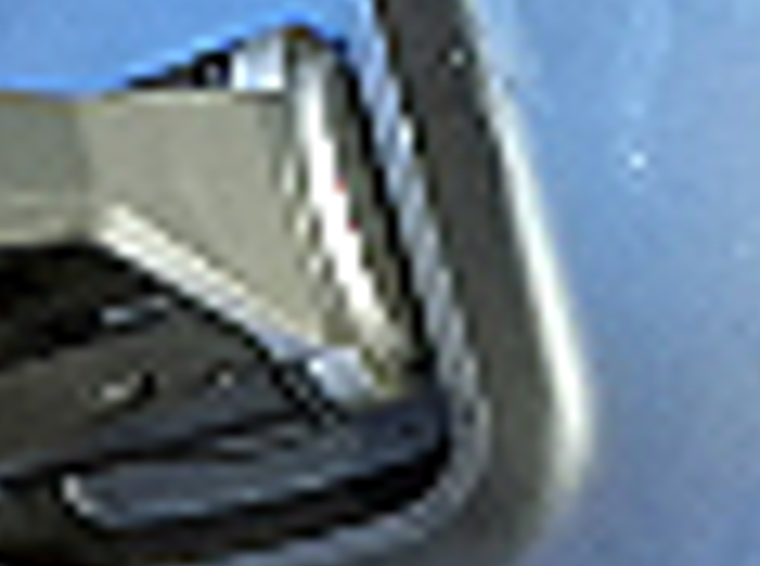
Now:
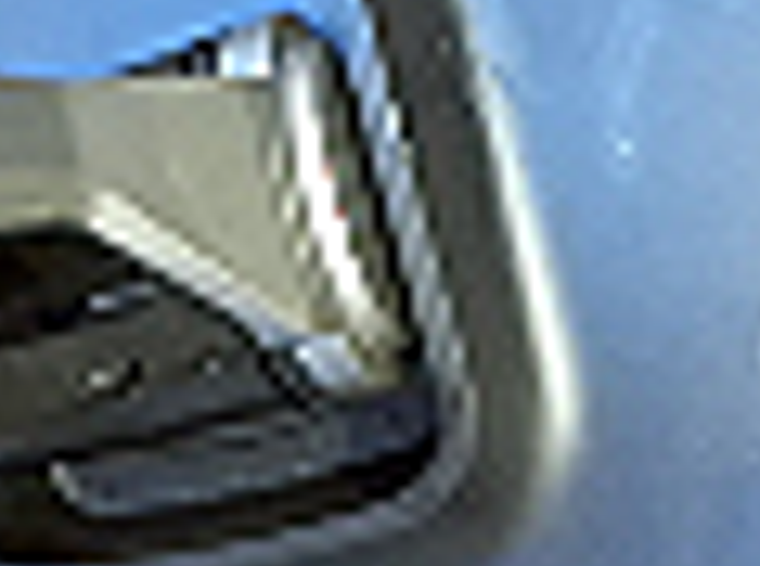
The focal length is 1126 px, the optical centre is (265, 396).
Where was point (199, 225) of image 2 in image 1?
[211, 238]
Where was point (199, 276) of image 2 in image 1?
[211, 289]
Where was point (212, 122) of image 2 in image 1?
[225, 135]
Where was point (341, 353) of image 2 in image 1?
[353, 366]
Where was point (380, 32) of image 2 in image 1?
[393, 46]
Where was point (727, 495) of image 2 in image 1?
[739, 506]
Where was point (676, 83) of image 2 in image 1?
[687, 93]
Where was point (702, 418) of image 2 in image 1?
[713, 428]
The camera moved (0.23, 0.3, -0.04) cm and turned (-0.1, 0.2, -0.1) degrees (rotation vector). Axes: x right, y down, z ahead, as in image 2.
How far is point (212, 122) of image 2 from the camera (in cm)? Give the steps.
In image 1: (225, 135)
Lens distortion: small
Without the rotation = (225, 135) rotated by (0.1, -0.2, 0.1) degrees = (222, 133)
Shift in y = 133 - 122 = 11 px
Pixels from centre = 133 - 396 = -263 px
Depth = (focal length * move down - pixels from centre * move ahead) / shift = (1126 * 0.3 - (-263) * (-0.04)) / 11 = (337.8 - 10.52) / 11 = 327.28 / 11 = 29.8 cm
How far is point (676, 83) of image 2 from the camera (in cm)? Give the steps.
In image 1: (687, 93)
Lens distortion: small
Without the rotation = (687, 93) rotated by (0.1, -0.2, 0.1) degrees = (683, 92)
Shift in y = 92 - 83 = 9 px, too small to triangulate
Depth ≈ 36.3 cm
